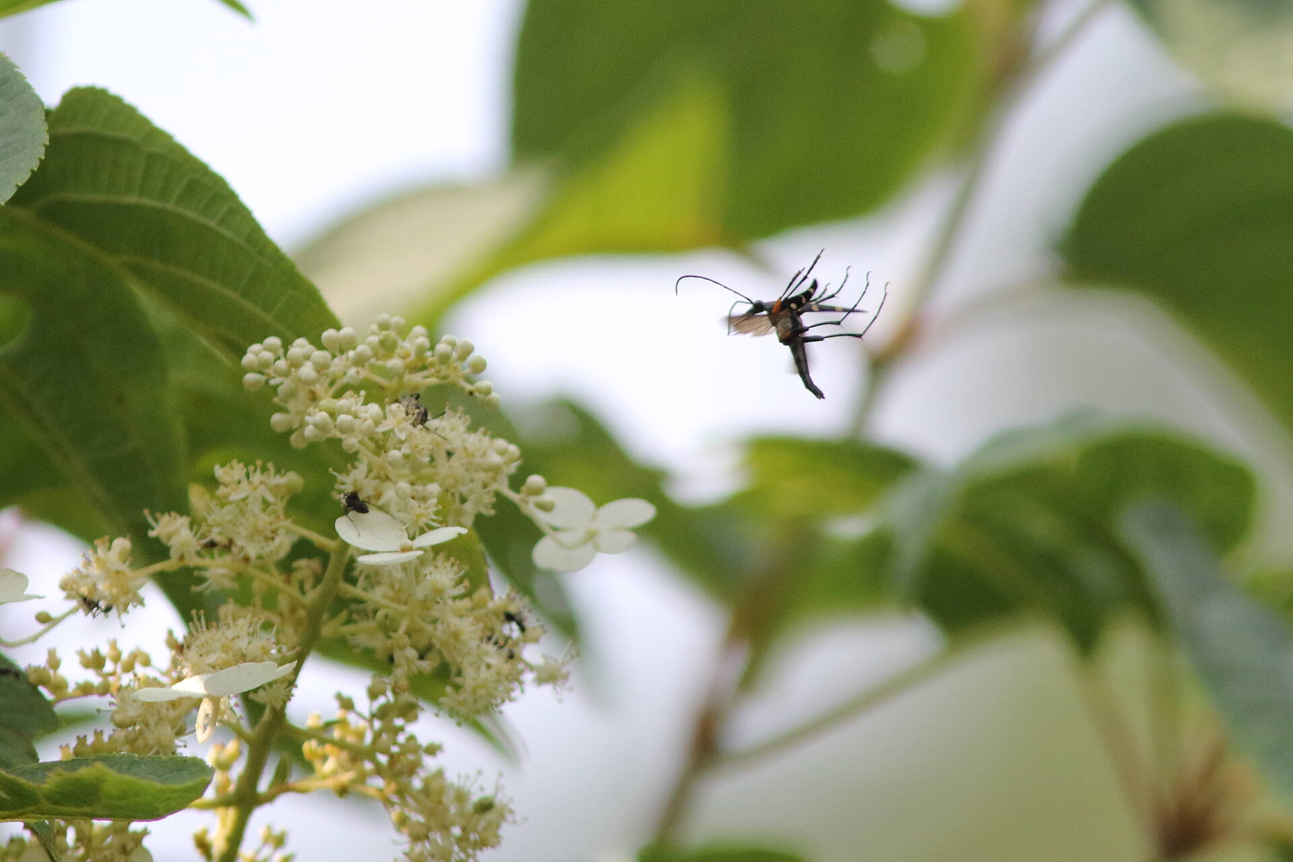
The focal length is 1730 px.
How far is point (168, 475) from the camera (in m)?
0.346
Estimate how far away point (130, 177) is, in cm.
32.0
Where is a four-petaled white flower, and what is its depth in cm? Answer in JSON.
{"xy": [216, 689], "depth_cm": 26.8}
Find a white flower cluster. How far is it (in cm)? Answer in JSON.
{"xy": [389, 419], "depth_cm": 28.6}
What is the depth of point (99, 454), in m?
0.347
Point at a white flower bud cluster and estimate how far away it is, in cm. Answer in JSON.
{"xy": [351, 371], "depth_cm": 28.5}
